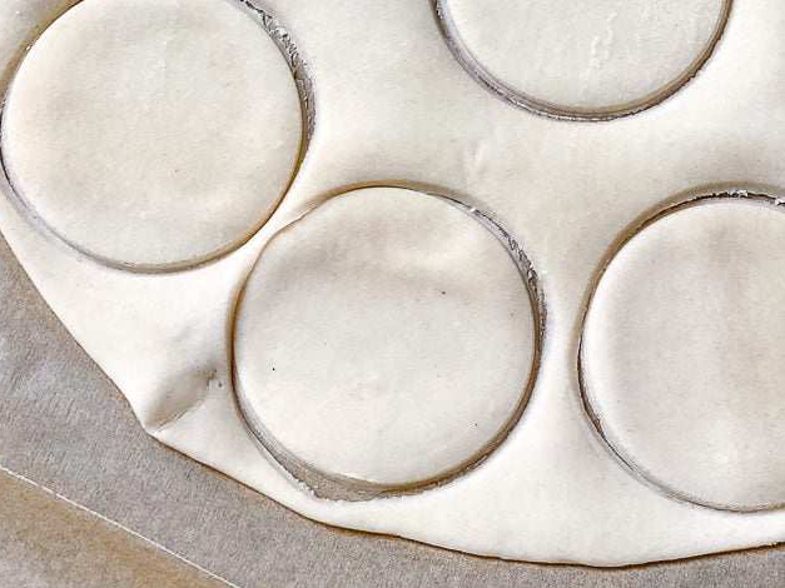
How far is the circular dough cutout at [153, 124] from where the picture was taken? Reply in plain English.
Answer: About 44.8 centimeters from the camera.
